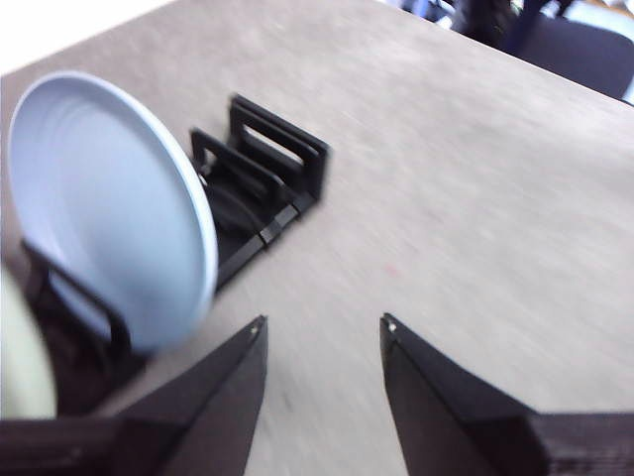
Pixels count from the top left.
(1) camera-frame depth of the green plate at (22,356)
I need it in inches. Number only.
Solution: 8.3
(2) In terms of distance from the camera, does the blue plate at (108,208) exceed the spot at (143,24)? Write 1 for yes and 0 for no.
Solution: 0
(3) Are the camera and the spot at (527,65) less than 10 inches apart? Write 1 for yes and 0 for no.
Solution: 0
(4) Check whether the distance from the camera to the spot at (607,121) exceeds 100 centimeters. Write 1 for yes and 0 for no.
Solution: 0
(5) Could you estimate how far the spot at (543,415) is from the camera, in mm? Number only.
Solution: 58
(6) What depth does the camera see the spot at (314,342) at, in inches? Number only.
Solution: 14.9
